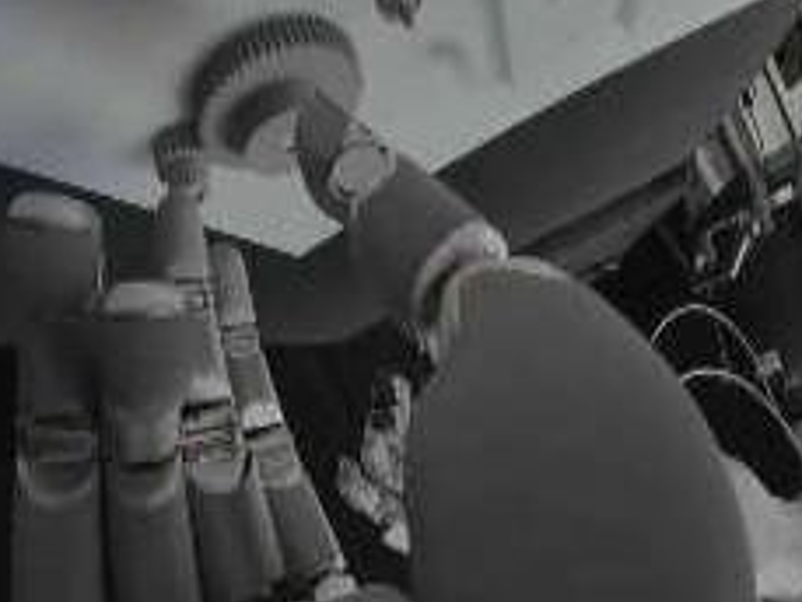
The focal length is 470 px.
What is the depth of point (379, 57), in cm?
17.0
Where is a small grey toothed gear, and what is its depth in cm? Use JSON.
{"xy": [246, 96], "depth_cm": 14.1}
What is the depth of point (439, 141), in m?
0.255
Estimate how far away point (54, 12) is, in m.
0.096
